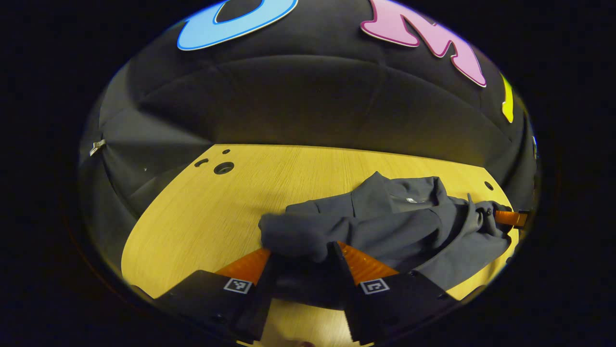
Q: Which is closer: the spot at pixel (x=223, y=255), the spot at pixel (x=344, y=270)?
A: The spot at pixel (x=344, y=270).
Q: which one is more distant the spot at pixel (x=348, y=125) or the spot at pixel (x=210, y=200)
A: The spot at pixel (x=348, y=125).
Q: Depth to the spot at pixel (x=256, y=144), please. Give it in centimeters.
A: Around 42.0 centimeters.
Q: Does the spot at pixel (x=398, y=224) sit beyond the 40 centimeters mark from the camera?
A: No.
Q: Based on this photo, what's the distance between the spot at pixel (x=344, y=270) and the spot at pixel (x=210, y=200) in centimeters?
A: Around 26.8 centimeters.
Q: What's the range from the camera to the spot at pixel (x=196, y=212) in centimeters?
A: Around 22.2 centimeters.
